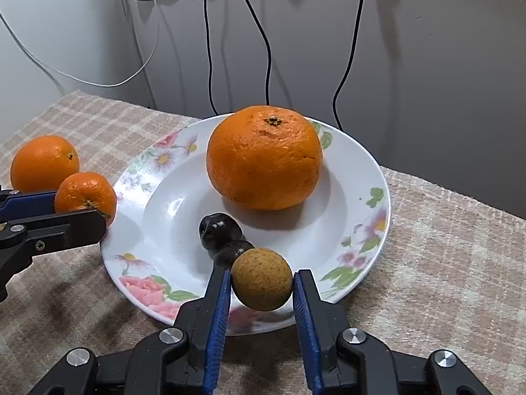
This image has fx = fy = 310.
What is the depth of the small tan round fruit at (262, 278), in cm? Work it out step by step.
True span ~ 2.5 cm
Edges: (262, 248), (262, 311)
Span in the image = 311 - 248 = 63 px
Distance = focal length * true span / span in the image = 310 * 2.5 / 63 = 12.3 cm
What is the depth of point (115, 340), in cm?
15.2
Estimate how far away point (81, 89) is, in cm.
47.0
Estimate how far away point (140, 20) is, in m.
0.481
